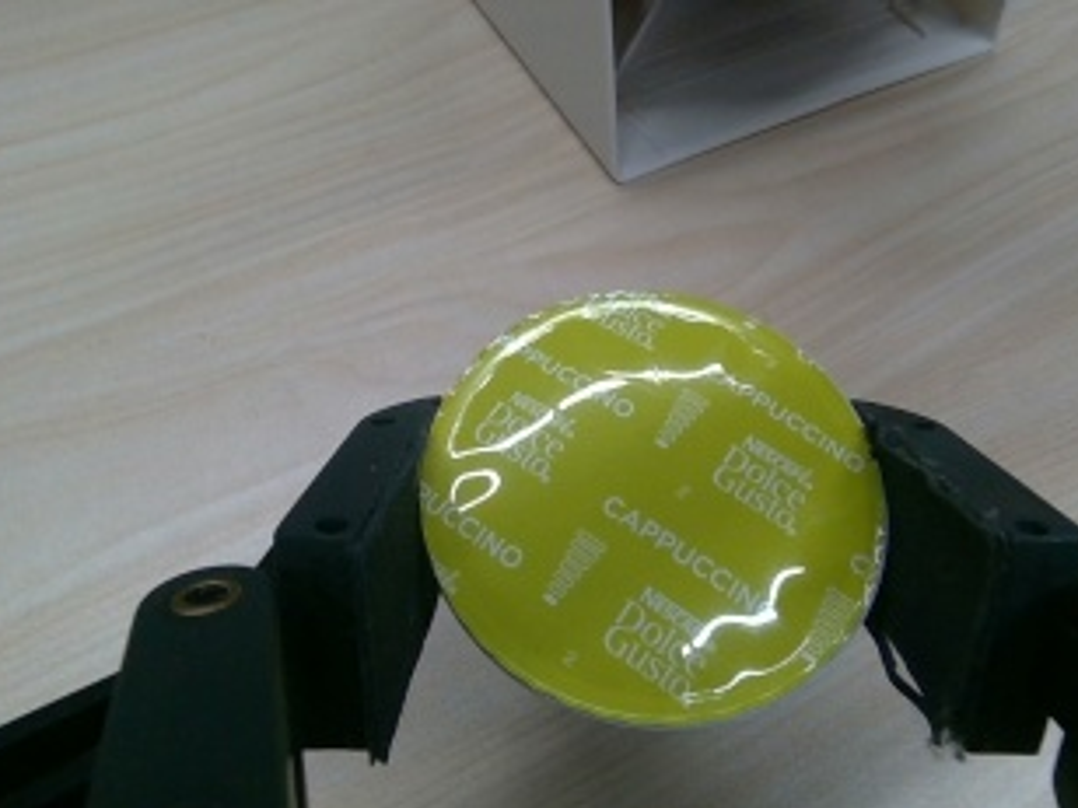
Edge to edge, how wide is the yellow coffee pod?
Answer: Roughly 0.051m
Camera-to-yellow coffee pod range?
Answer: Roughly 0.082m
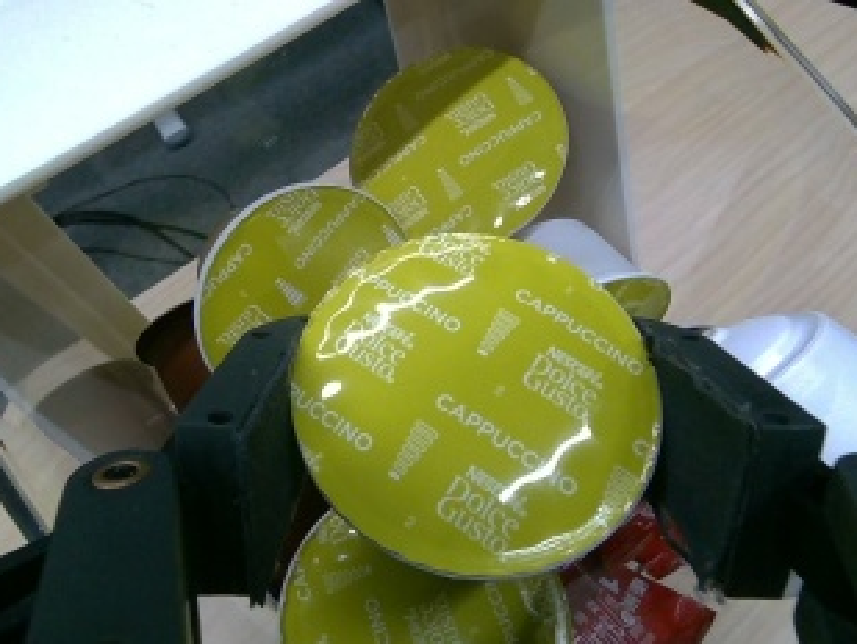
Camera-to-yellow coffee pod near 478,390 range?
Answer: Roughly 0.082m
